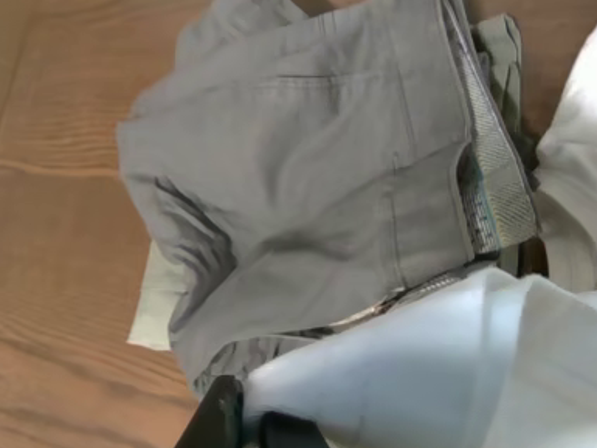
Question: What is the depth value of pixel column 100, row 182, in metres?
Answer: 0.515 m

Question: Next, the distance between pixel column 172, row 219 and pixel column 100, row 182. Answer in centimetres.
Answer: 18.5 cm

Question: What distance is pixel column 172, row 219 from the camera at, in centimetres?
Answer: 37.5 cm

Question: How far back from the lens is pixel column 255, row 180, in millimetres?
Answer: 368 mm

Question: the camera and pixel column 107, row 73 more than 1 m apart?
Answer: no

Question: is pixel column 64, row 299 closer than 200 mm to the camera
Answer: no

